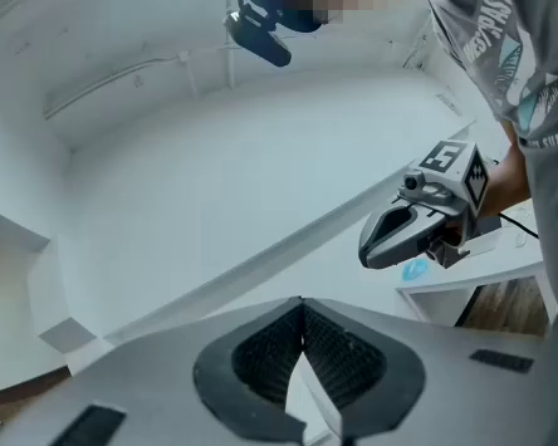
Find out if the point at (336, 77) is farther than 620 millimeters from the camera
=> yes
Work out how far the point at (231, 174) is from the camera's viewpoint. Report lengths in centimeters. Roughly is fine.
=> approximately 83 centimeters
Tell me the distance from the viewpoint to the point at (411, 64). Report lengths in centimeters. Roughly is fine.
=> approximately 120 centimeters
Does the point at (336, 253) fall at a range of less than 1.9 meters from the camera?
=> yes
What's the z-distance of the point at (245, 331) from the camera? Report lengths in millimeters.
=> approximately 76 millimeters
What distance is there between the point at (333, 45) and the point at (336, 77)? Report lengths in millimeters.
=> approximately 216 millimeters
